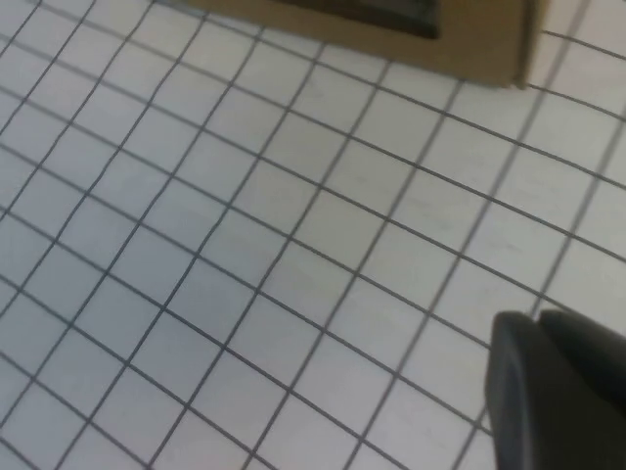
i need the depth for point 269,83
Roughly 41.4 centimetres.

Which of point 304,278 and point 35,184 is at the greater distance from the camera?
point 35,184

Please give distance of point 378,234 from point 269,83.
It comes to 13.7 centimetres.

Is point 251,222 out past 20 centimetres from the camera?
Yes

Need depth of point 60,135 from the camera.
44.1 centimetres, roughly.

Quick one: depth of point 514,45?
Depth: 32.9 centimetres.

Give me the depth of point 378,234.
Maybe 36.3 centimetres.

